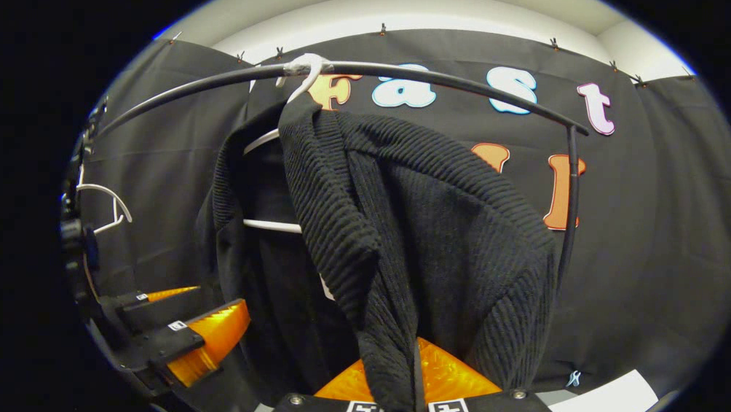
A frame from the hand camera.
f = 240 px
Prompt: I'm wondering how far point column 213, row 155 is from the soft black knit cardigan at column 428, row 240.
Response: About 118.6 cm apart.

Prompt: Let me know the depth of the soft black knit cardigan at column 428, row 240.
Response: Looks like 13.3 cm.

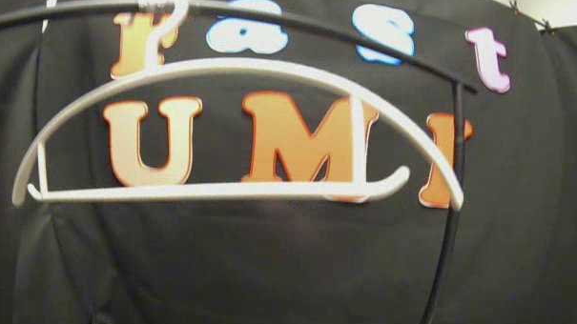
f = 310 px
Prompt: I'm wondering how far point column 58, row 101 is from point column 243, row 314.
Response: About 110.1 cm apart.

Prompt: Let me know the depth of point column 481, row 254.
Response: Looks like 83.5 cm.

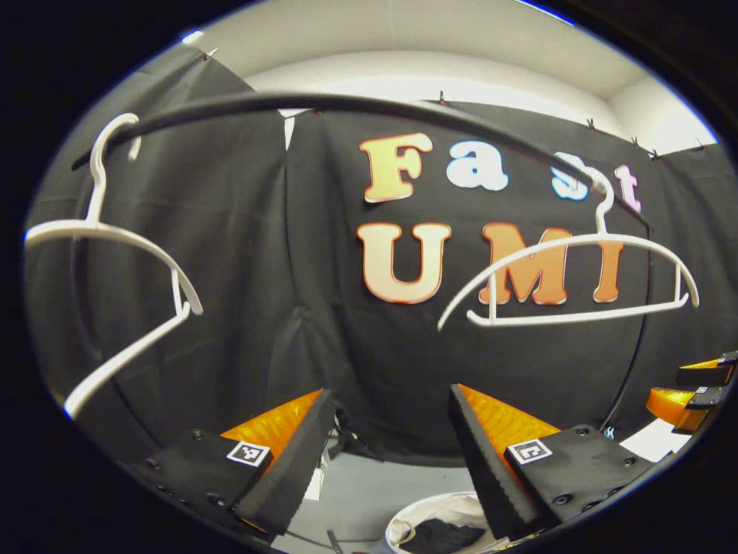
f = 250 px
Prompt: I'm wondering how far point column 286, row 136 is from point column 201, row 334.
Response: About 100.8 cm apart.

Prompt: Let me know the depth of point column 498, row 106.
Response: Looks like 75.3 cm.

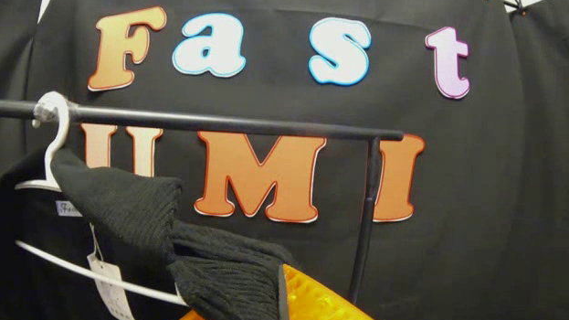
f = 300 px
Prompt: I'm wondering how far point column 84, row 125 is from the clothes rail at column 226, row 120.
Response: About 86.0 cm apart.

Prompt: Let me know the depth of the clothes rail at column 226, row 120.
Response: Looks like 31.8 cm.

